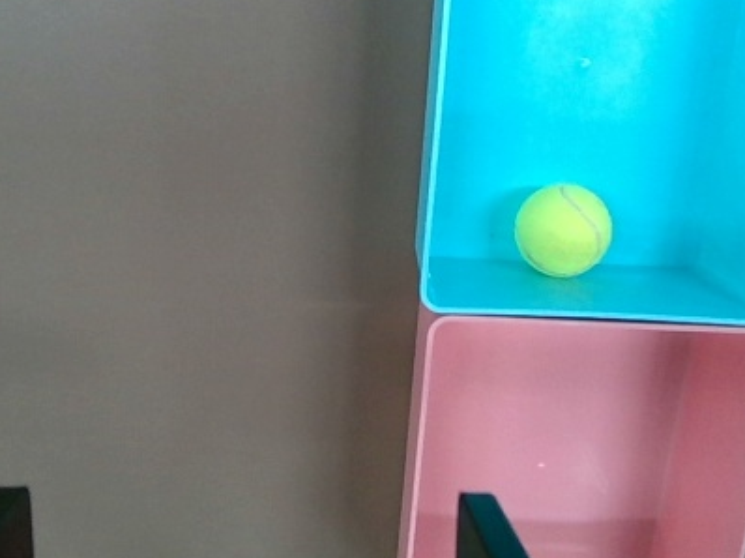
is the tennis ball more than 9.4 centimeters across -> no
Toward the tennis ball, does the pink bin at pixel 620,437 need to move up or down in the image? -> up
